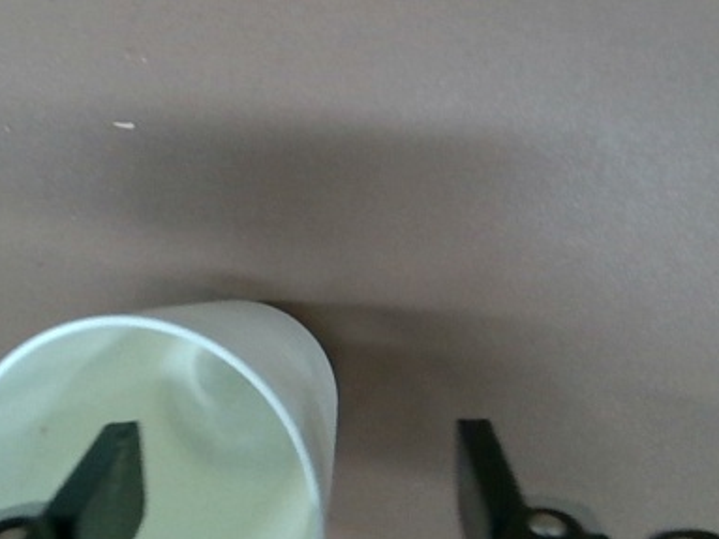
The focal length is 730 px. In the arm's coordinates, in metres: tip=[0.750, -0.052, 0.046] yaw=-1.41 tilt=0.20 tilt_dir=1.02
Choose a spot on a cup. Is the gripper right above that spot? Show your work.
Cup: pixel (183, 451)
Where the gripper would land: (323, 404)
Offset right in the image ≈ -0.042 m
Offset up in the image ≈ -0.017 m
Image right, in the arm's axes = (cos(yaw), sin(yaw)) = (cos(-1.41), sin(-1.41)) = (0.160, -0.987)
Image up, in the arm's axes = (-sin(yaw), cos(yaw)) = (0.987, 0.160)
Move = offset right × image right + offset up × image up = -0.042 × (0.160, -0.987) + (-0.017) × (0.987, 0.160) = (-0.023, 0.039) m
Goal = tip + move = (0.750, -0.052) + (-0.023, 0.039) = (0.727, -0.013) m
Distance to move = √((-0.023)² + 0.039²) = 0.045 m
Lined up (within 0.02 m)? 0.045 ≥ 0.02, so no
